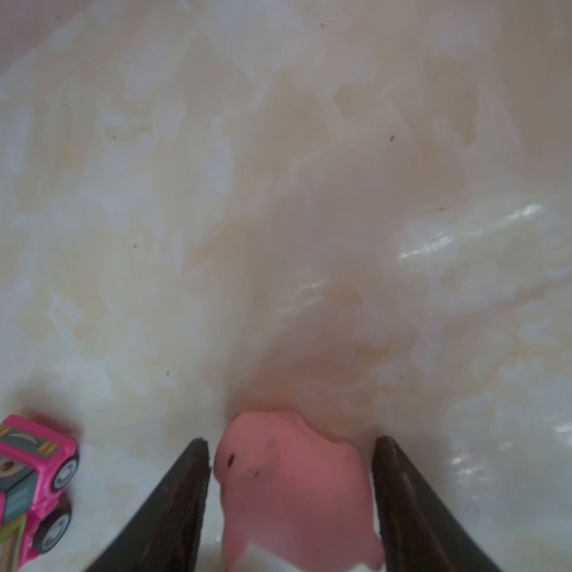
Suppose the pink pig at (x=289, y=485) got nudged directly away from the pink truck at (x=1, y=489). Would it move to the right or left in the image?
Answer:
Right.
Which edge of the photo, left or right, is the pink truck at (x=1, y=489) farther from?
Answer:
Right.
